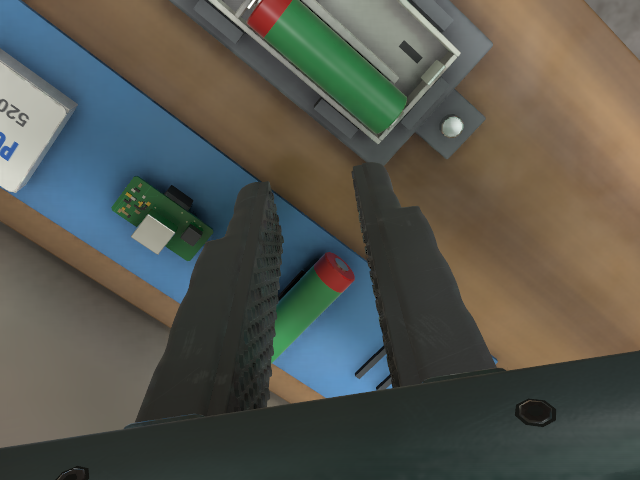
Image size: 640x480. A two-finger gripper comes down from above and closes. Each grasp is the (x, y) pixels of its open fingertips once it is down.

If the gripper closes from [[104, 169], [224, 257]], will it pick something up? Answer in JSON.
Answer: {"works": true}

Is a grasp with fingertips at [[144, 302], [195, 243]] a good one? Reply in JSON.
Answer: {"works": false, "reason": "finger_hits_object"}

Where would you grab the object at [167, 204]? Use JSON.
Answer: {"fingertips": [[137, 251], [197, 176]]}

